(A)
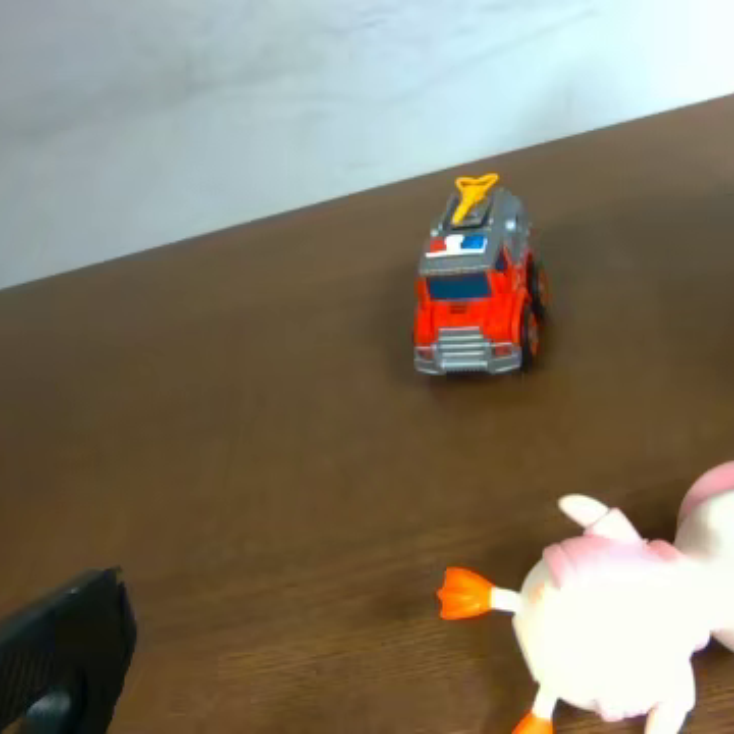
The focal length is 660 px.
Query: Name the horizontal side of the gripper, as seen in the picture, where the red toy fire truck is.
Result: right
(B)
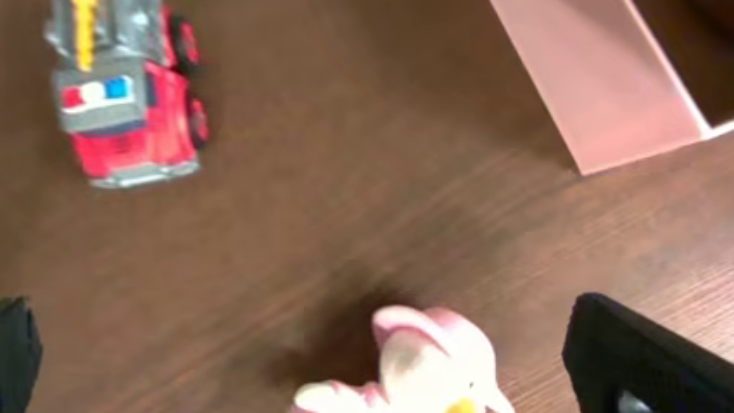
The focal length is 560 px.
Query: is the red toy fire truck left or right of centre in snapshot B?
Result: left
